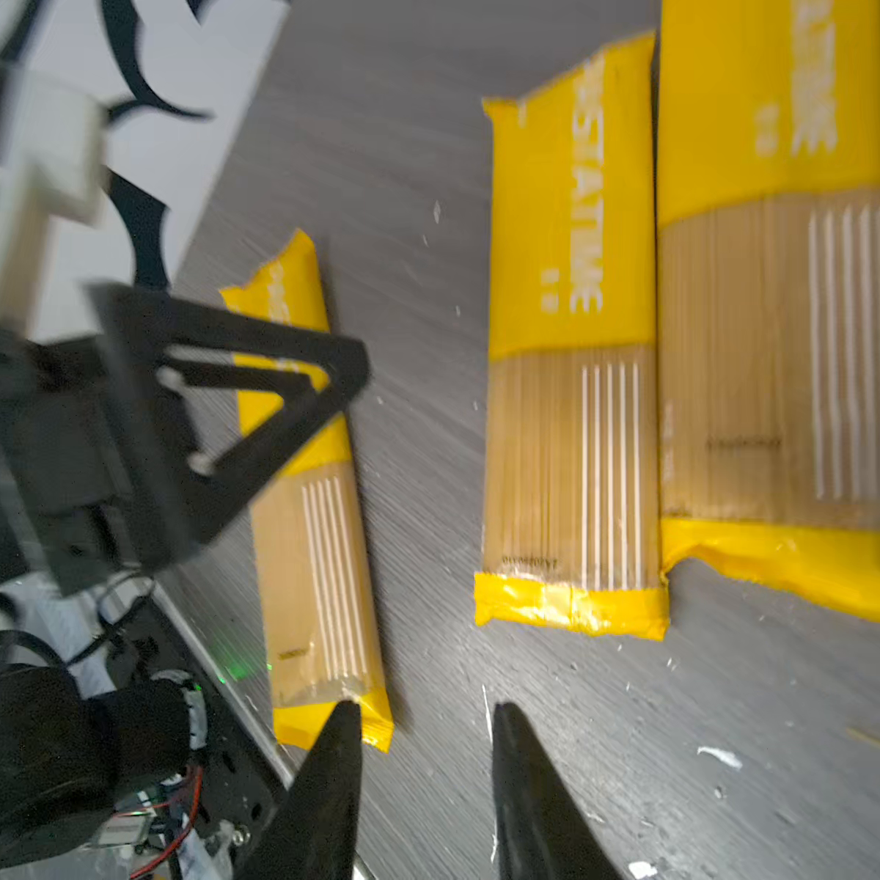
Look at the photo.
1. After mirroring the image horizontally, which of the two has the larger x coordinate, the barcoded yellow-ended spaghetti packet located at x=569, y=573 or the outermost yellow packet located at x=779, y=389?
the barcoded yellow-ended spaghetti packet
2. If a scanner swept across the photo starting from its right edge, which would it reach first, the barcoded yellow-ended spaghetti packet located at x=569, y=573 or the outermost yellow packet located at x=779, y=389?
the outermost yellow packet
